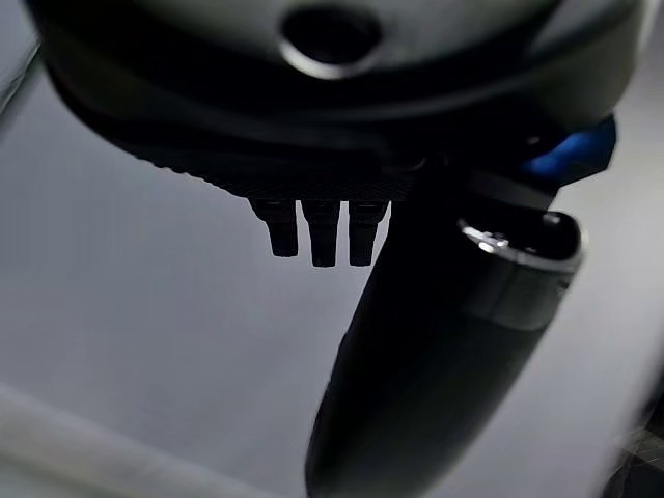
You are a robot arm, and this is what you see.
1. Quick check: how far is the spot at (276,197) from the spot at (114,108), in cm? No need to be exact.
about 4cm
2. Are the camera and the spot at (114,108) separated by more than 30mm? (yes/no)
yes
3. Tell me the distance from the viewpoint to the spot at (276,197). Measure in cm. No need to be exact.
about 8cm
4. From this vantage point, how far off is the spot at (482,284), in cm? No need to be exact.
about 5cm
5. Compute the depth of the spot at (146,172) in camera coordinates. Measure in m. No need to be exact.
about 0.70m
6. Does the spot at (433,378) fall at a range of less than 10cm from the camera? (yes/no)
yes
